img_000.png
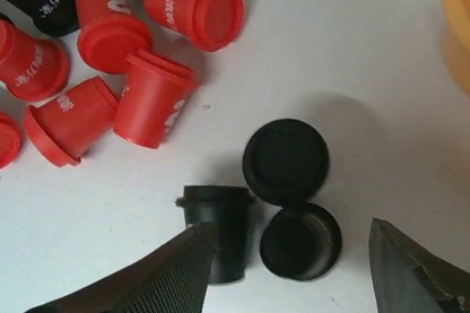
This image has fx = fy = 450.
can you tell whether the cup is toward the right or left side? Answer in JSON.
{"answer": "left"}
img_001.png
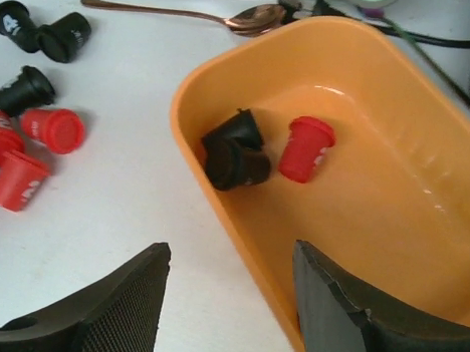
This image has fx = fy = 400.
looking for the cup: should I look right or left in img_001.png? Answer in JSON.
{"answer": "left"}
